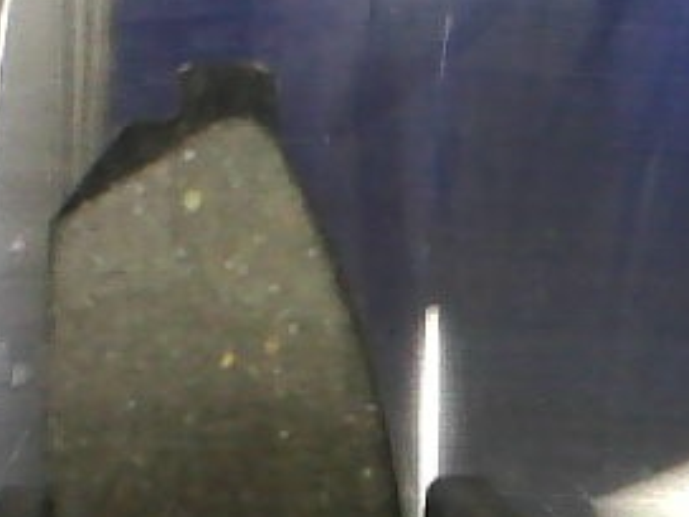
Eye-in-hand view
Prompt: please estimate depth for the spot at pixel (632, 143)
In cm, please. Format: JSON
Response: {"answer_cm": 40.3}

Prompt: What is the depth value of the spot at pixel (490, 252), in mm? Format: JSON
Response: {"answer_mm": 372}

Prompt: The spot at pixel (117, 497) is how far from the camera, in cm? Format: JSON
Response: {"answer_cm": 11.5}

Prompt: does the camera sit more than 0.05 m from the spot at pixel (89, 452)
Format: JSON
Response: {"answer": true}

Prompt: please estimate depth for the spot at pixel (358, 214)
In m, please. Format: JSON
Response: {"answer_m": 0.372}

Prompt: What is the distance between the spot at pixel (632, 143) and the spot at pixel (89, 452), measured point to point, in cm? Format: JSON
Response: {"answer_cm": 31.4}

